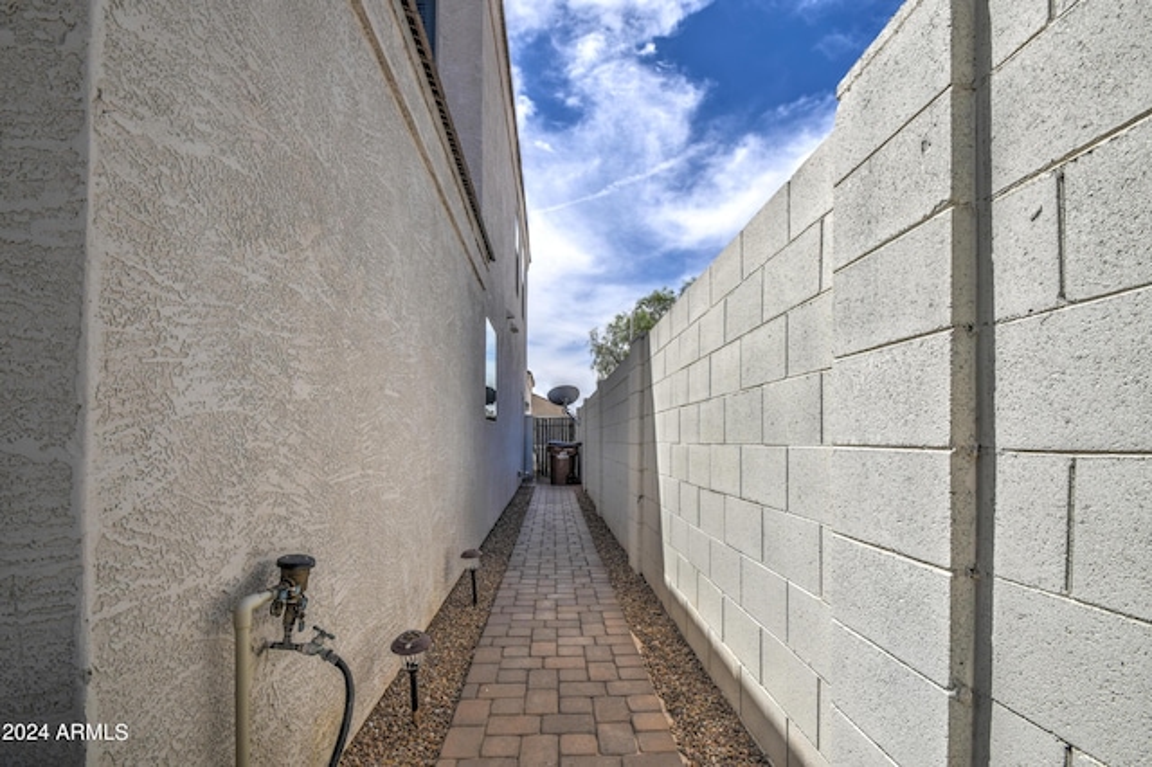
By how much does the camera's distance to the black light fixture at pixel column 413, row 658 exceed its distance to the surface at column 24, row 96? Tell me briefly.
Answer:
1.163 m behind.
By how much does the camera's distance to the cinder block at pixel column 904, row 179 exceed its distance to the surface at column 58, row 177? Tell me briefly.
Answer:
0.268 m behind.
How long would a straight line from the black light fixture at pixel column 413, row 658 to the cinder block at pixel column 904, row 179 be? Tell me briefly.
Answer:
Roughly 2.012 m.
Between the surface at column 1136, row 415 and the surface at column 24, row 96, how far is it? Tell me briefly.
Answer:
roughly 1.725 m
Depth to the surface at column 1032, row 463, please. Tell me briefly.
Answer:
Roughly 1.019 m.
